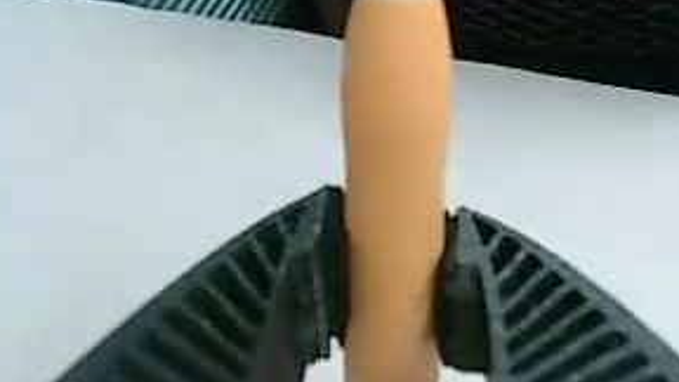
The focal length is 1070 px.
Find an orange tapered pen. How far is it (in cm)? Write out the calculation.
Position in the image: (397, 53)
Endpoints: (351, 272), (435, 275)
Size in pixels = √((435 − 351)² + (275 − 272)²) = 84 px
True size ≈ 1.0 cm
Distance from the camera = focal length × true size / size in pixels = 1070 × 1.0 / 84 = 12.7 cm
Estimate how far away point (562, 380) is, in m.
0.10
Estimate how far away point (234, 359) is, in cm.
10.2
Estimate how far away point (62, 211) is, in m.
0.50
